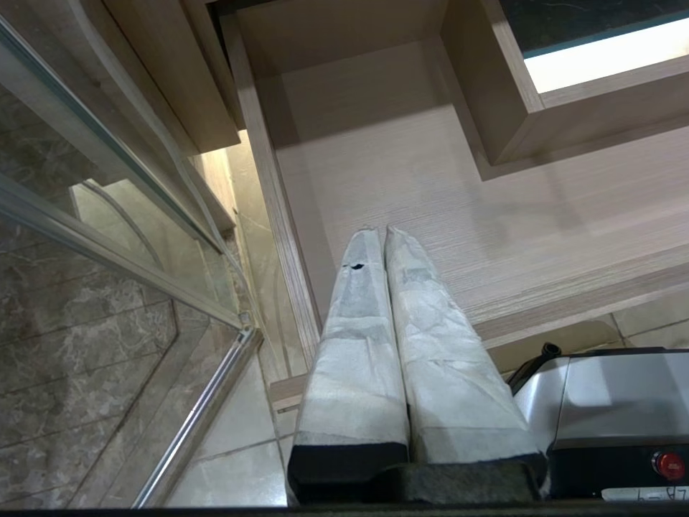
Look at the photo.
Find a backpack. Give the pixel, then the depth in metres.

I'd need a view that shows the backpack, and this one doesn't.

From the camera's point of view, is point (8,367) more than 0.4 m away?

Yes.

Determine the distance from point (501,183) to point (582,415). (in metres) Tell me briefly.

Straight-line distance, point (501,183) to point (582,415): 0.27 m.

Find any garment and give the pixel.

I can't spot any garment.

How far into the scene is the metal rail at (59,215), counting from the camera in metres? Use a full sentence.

The distance from the camera to the metal rail at (59,215) is 0.28 m.

